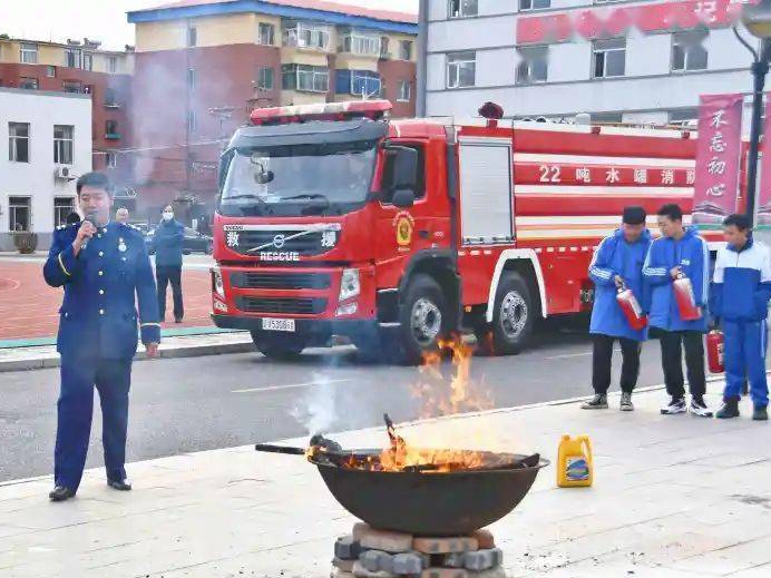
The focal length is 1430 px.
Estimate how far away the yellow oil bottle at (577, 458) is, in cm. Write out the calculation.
Opposite edges: (574, 435), (574, 487)
True span: about 33.7 cm
Span in pixels = 487 - 435 = 52 px
Depth = focal length * true span / span in pixels = 1430 * 33.7 / 52 = 926.8 cm
